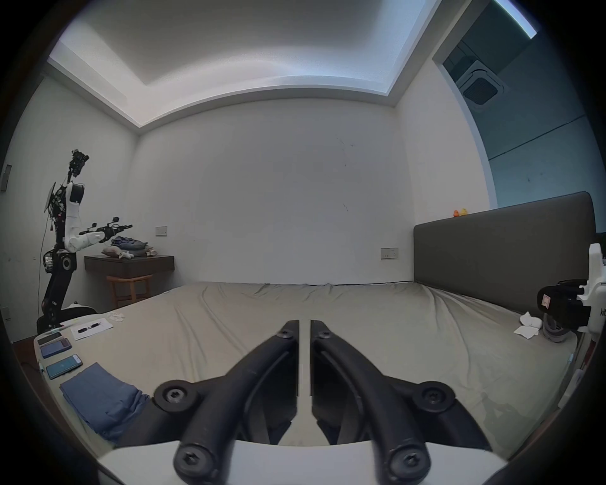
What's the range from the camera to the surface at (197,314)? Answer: ~74 cm
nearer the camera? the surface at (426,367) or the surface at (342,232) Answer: the surface at (426,367)
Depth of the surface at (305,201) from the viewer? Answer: ~147 cm
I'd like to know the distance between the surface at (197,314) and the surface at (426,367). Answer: ~95 cm
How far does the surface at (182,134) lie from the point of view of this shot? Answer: ~148 cm
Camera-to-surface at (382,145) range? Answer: ~148 cm
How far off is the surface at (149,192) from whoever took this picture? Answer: ~147 cm
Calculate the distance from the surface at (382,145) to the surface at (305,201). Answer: ~97 cm
